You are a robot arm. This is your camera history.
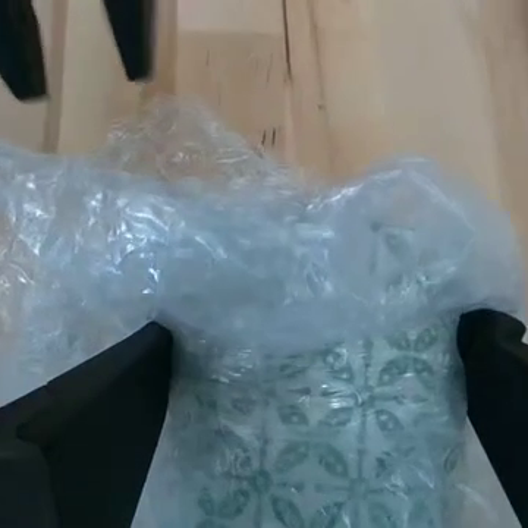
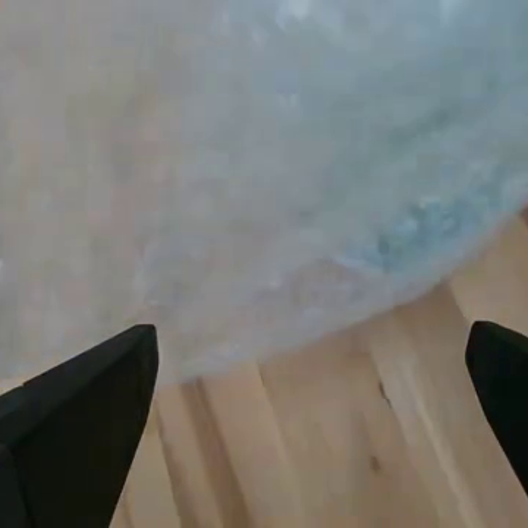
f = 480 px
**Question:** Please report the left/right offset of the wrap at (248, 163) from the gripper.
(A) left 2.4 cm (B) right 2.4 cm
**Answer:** A

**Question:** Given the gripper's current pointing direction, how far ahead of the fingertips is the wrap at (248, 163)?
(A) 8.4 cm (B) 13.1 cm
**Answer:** B

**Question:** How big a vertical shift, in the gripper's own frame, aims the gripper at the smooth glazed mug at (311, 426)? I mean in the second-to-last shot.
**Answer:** Down 1.6 cm.

